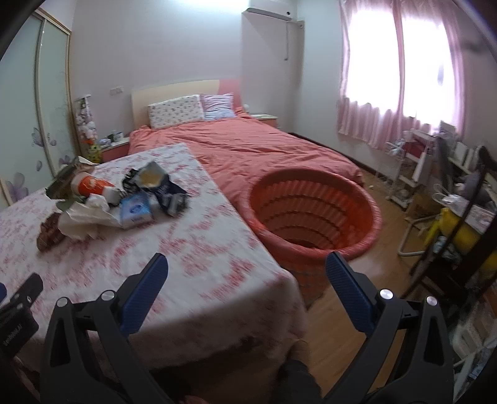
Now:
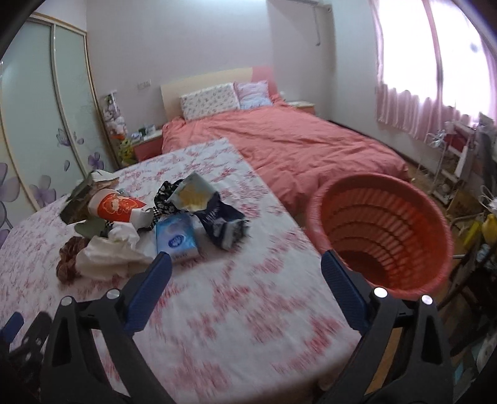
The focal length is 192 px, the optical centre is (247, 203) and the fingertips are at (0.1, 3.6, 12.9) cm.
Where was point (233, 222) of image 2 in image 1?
[177, 195]
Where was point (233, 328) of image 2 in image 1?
[171, 265]
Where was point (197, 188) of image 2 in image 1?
[154, 172]
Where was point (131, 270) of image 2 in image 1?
[101, 233]
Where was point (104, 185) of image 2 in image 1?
[85, 168]
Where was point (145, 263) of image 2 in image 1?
[112, 225]
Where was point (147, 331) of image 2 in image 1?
[108, 274]
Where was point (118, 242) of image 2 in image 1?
[93, 208]
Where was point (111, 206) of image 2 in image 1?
[89, 183]
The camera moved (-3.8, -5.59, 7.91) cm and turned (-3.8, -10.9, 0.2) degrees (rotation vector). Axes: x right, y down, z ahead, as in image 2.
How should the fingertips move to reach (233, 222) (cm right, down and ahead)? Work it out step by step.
In image 1: (177, 195)
Lens distortion: small
Corrected for the turn = (177, 195) rotated by (3.8, 10.9, -0.2) degrees = (216, 183)
Shift in y = 183 − 222 = -39 px
Pixels from centre = 183 − 203 = -20 px
Depth = (focal length × move down − pixels from centre × move ahead) / shift = (192 × (-5.59) − (-20) × 7.91) / (-39) = (-1073.28 − (-158.2)) / (-39) = -915.08 / (-39) = 23.5 cm
Right of the camera = (x − centre x) × depth / focal length = (233 − 247) × 23.5 / 192 = -1.7 cm
Down from the camera = (y − centre y) × depth / focal length = (222 − 203) × 23.5 / 192 = 2.3 cm
From the fingertips = (right, down, depth) − fingertips = (-1.7, 2.3, 23.5) − (0.1, 3.6, 12.9) = (-1.8, -1.3, 10.6) cm
Between the fingers? no
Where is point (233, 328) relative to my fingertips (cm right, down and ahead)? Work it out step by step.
In image 1: (171, 265)
Lens distortion: too large to triangulate
Depth by eye ≈ 15.3 cm
Right of the camera ≈ -1.3 cm
Down from the camera ≈ 11.8 cm
From the fingertips = (right, down, depth) − fingertips = (-1.3, 11.8, 15.3) − (0.1, 3.6, 12.9) = (-1.4, 8.2, 2.4) cm
Between the fingers? no
